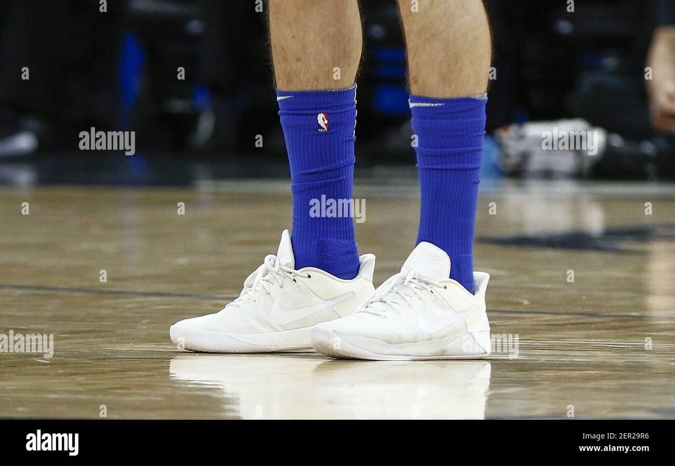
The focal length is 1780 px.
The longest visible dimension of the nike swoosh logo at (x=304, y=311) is 0.14m.
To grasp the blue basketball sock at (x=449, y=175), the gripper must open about 0.09m.
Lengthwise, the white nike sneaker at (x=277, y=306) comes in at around 0.32m.
